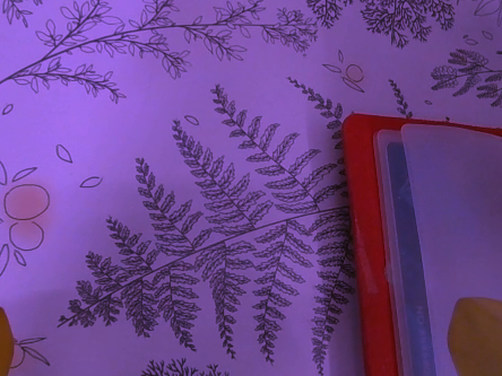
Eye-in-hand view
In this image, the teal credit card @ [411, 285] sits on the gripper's right.
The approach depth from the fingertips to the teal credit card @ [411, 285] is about 1.7 in.
